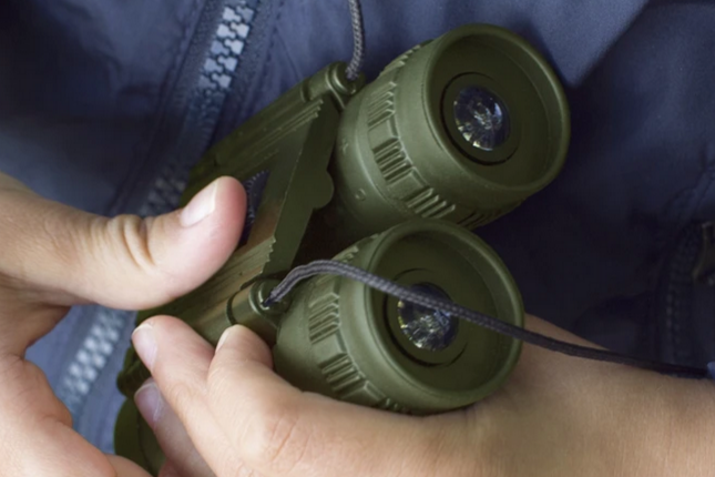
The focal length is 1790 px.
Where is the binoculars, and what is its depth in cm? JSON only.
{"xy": [379, 223], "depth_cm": 36.2}
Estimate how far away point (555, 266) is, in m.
0.40
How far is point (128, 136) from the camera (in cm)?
41.2
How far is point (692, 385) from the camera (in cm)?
36.9
